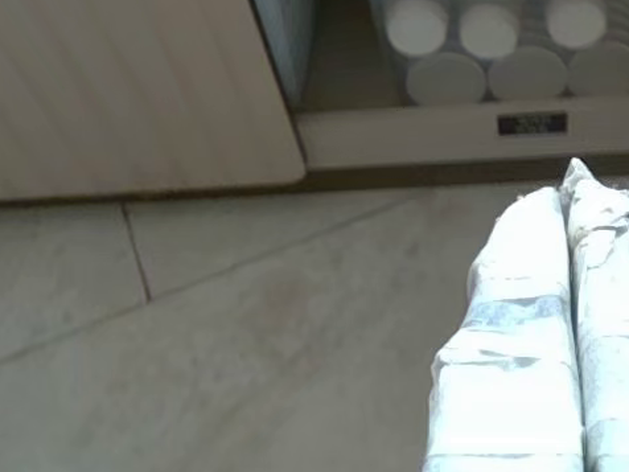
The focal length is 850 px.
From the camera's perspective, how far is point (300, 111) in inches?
35.15

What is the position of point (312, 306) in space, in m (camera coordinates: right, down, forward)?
(0.002, 0.073, 0.891)

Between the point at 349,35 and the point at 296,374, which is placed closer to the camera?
the point at 296,374

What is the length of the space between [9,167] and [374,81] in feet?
1.267

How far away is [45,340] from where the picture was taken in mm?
938

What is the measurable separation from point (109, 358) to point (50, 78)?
27.8cm

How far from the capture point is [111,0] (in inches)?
29.68

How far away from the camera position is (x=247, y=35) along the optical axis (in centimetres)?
76.8

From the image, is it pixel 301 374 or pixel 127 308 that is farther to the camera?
pixel 127 308

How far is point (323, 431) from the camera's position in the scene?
804 mm

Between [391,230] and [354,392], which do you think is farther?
[391,230]

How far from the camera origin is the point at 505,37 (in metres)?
0.809

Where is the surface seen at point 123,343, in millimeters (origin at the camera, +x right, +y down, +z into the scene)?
(-188, 110, 917)

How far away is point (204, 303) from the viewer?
36.36 inches

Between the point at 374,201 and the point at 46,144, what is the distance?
33.5 centimetres

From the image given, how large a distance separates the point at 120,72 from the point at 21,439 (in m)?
0.363

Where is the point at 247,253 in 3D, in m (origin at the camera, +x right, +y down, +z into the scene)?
(-0.067, 0.019, 0.950)

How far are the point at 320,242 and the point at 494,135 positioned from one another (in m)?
0.223

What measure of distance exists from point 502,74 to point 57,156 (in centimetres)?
46.2

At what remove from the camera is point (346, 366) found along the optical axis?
838 mm

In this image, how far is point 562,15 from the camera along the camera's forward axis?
77.5 centimetres
